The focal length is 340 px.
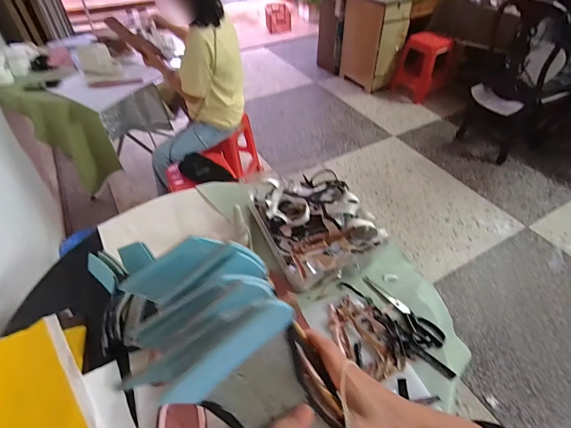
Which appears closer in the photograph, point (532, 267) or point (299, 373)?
point (299, 373)

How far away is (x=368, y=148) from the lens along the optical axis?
2.320 metres

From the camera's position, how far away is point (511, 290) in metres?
1.590

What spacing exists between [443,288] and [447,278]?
0.058m

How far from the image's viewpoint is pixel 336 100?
9.190ft

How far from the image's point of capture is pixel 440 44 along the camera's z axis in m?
2.447

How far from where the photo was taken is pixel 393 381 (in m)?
0.660

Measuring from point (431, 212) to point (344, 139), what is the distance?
817 mm

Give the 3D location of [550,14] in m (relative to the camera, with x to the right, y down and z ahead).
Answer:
(1.294, -0.974, 1.646)

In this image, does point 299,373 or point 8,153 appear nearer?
point 299,373

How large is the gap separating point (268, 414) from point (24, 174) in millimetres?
1768

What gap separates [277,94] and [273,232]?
2.090 m

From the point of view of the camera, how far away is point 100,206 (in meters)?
1.916

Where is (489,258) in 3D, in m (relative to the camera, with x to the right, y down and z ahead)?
(1.032, 0.227, 1.706)

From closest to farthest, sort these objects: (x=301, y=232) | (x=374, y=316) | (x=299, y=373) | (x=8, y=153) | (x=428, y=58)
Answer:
(x=299, y=373) < (x=374, y=316) < (x=301, y=232) < (x=8, y=153) < (x=428, y=58)

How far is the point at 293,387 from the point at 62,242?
1707 mm

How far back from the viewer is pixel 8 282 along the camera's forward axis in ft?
3.295

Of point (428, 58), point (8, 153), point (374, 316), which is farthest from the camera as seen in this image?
point (428, 58)

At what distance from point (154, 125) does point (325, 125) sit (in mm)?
1308

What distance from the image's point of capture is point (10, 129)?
156.6cm

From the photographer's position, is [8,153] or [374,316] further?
[8,153]

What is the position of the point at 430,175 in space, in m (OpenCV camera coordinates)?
(0.900, -0.239, 2.096)

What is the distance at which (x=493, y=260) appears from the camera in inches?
66.91
